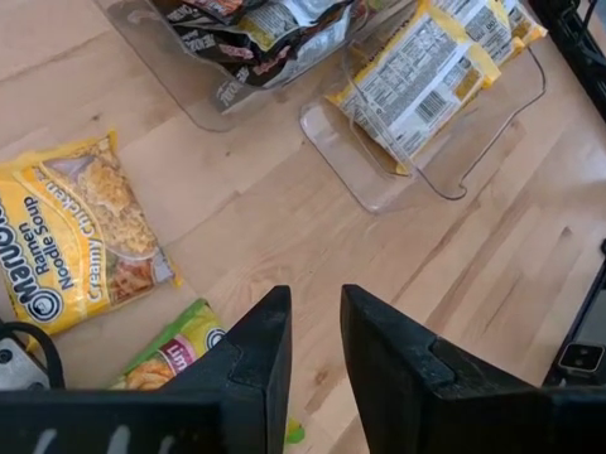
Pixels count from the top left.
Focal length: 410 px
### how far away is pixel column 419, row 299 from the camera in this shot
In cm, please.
46

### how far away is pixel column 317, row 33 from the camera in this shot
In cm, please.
31

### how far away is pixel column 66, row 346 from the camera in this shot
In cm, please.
29

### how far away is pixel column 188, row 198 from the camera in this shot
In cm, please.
36

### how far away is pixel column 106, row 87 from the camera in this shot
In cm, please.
34

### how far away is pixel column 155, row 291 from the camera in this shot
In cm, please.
33

